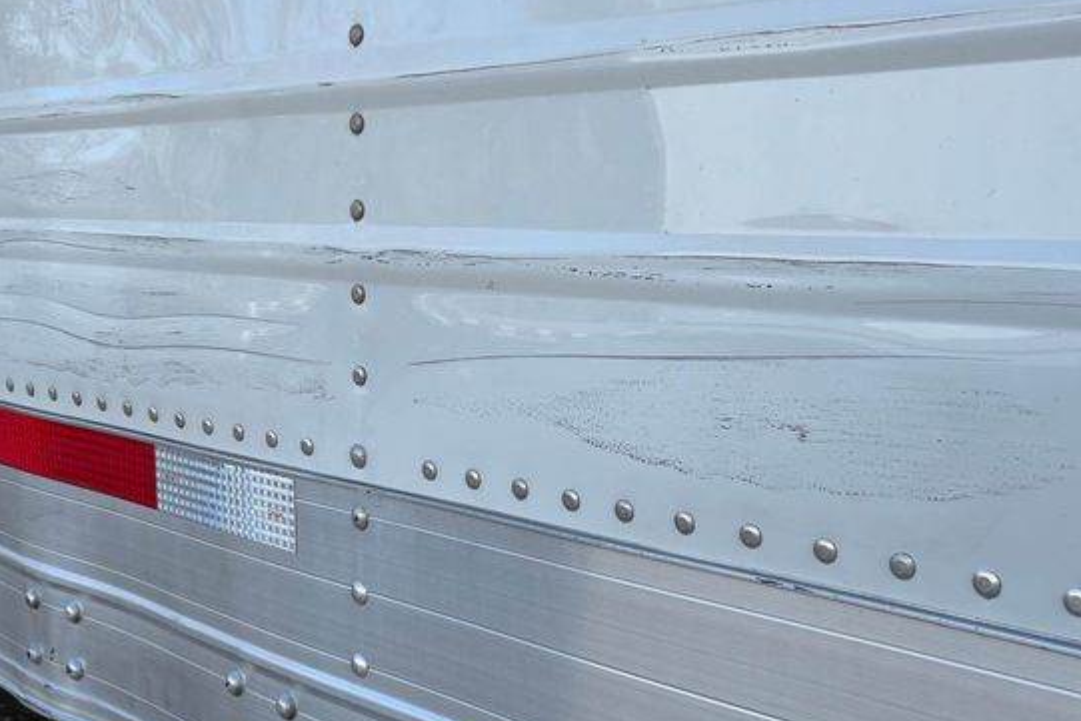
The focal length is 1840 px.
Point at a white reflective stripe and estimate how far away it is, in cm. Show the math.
Location: (228, 498)
Opposite edges: (158, 470), (296, 524)
Span in pixels = sqrt((296 - 158)**2 + (524 - 470)**2) = 148 px
Real span ~ 10.8 cm
Distance from the camera = focal length * real span / span in pixels = 1840 * 10.8 / 148 = 134.3 cm
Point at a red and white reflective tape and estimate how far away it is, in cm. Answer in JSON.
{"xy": [150, 474], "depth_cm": 141.0}
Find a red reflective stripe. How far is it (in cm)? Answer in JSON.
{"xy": [74, 456], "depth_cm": 148.9}
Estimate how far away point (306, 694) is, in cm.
129.9
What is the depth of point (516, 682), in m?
1.141
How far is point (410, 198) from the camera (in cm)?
115.4
